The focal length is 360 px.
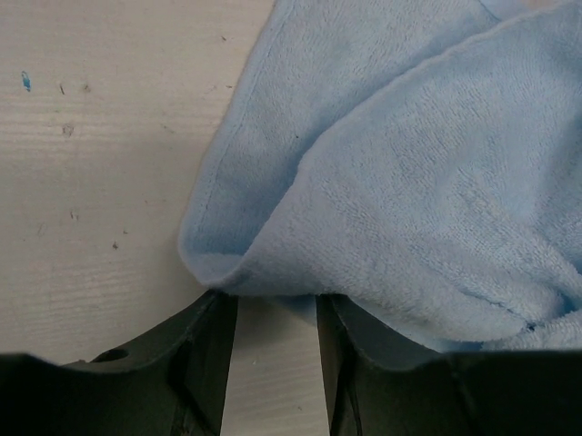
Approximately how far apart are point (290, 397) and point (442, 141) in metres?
0.137

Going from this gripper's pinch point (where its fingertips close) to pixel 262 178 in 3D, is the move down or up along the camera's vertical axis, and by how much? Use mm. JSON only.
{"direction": "up", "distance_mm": 42}

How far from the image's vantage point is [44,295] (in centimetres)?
13.1

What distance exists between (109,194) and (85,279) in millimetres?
34

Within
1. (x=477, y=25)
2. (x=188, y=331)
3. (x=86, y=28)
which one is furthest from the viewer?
(x=477, y=25)

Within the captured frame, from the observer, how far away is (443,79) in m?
0.152

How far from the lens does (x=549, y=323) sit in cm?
15.4

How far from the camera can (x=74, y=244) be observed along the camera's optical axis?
131 millimetres

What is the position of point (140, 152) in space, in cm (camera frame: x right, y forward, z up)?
(-5.9, 13.2, 2.6)

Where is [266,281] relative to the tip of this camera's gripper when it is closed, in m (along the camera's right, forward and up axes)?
(-0.002, -0.024, 0.003)

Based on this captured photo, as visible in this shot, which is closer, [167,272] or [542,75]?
[167,272]

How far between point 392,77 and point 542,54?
7.6 centimetres

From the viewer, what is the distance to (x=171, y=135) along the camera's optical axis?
13.4 cm

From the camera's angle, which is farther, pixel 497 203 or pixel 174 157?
pixel 497 203

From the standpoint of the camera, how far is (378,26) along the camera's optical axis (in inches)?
5.80

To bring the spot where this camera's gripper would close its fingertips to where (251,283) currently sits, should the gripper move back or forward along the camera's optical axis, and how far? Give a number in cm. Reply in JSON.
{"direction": "back", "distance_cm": 2.3}

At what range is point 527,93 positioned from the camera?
6.47 inches

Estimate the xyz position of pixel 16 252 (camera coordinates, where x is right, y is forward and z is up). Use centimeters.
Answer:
(-10.1, 12.7, -1.1)

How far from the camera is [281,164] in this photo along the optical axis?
0.475ft

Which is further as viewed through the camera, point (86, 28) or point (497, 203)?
point (497, 203)

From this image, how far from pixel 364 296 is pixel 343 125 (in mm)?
69

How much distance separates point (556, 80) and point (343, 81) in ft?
0.352

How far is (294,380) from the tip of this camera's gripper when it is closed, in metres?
0.054

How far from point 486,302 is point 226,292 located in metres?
0.112

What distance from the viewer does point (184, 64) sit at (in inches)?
5.18

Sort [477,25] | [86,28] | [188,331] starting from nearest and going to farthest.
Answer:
[188,331], [86,28], [477,25]

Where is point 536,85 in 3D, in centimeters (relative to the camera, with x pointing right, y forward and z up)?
(11.3, 16.5, 6.4)
